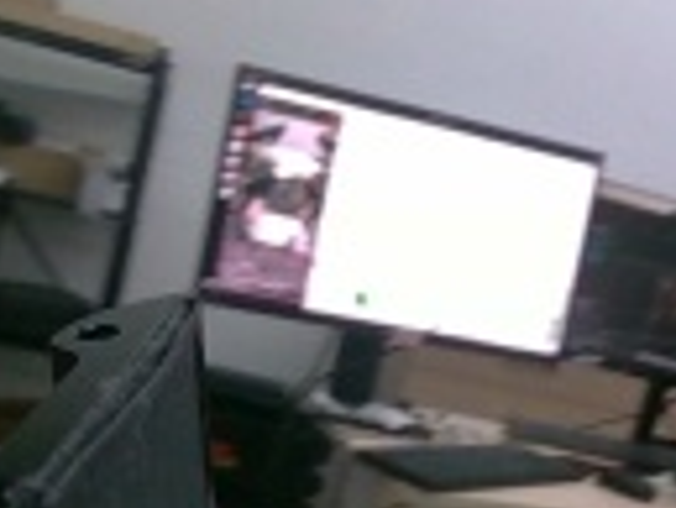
Checking the monitor seen at (411, 217) against point (144, 133), the one with less depth is the monitor seen at (411, 217).
Checking point (149, 264) against point (500, 206), the one with less depth is point (500, 206).
The 3D distance between point (39, 248) and the monitor seen at (411, 217) comes to 1.71 m.
Along the camera's viewing axis, point (385, 60) is 3.26 m out.
